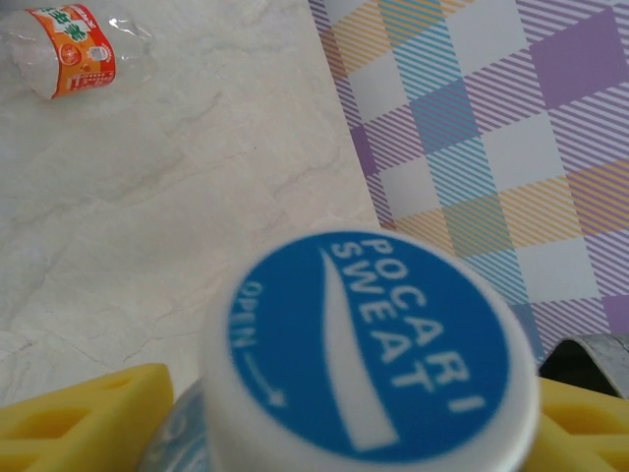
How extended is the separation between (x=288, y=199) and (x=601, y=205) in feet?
1.33

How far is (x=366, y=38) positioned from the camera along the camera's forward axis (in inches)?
24.77

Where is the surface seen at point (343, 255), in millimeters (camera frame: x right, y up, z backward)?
(6, -3, -72)

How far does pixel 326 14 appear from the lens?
0.66 meters

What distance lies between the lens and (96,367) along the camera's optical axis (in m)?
0.28

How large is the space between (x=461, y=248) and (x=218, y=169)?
1.353 ft

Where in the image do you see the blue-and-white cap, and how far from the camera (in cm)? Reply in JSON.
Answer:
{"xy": [378, 344], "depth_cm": 5.9}

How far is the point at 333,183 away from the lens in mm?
544

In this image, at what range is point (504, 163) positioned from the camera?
0.55 metres

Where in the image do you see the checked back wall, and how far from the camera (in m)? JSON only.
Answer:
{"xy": [491, 129], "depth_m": 0.551}

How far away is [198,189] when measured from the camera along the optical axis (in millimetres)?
374

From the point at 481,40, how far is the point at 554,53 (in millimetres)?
95

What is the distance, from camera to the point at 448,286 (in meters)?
0.07

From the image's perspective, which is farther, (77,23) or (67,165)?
(67,165)

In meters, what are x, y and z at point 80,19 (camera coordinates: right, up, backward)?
(-0.158, 0.150, -0.263)

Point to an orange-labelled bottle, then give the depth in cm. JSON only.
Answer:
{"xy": [74, 50], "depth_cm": 25.5}

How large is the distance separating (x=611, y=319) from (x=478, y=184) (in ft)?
0.83

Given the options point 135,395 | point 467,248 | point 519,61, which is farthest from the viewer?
point 467,248

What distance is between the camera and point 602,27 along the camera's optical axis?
1.491 feet

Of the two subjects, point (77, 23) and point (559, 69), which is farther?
point (559, 69)
